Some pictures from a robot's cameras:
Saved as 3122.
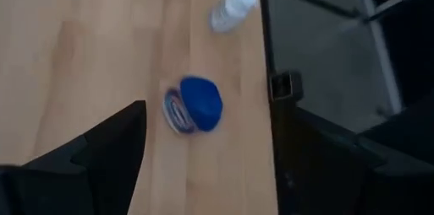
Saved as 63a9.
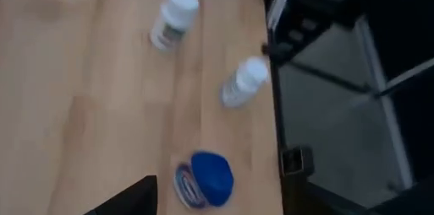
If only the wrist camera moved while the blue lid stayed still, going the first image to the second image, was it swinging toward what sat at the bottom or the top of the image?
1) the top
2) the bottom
1) the top
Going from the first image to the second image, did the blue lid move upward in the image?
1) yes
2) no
2) no
